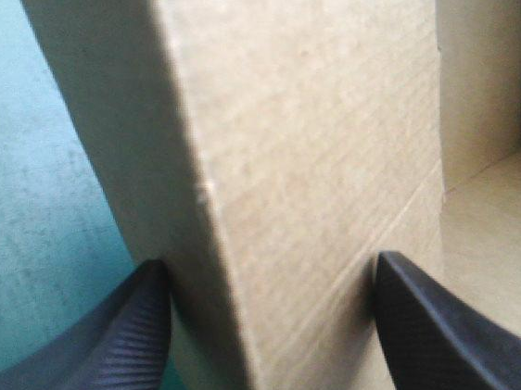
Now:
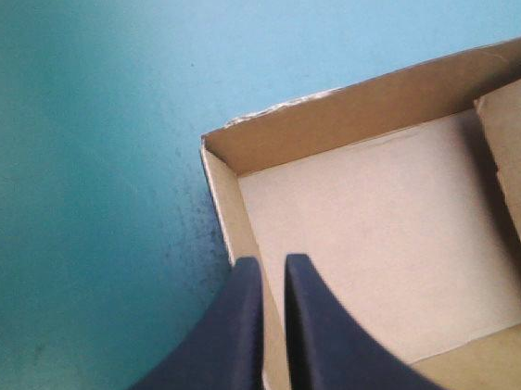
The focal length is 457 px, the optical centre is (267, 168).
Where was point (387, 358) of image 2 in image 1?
on the gripper
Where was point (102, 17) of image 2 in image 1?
out of view
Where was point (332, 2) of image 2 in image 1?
out of view
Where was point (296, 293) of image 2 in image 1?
on the gripper
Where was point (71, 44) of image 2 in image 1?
out of view
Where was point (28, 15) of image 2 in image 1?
out of view
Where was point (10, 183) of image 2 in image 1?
out of view
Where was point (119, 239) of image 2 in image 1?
out of view
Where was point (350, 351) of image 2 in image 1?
on the gripper
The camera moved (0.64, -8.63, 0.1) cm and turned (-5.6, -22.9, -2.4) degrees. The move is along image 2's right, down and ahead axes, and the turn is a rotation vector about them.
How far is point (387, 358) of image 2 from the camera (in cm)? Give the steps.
Match in image 1: it moves with the camera, so can't triangulate
Depth ≈ 7.1 cm
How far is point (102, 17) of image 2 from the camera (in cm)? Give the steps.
Match in image 1: out of view, so can't triangulate
Depth ≈ 40.3 cm
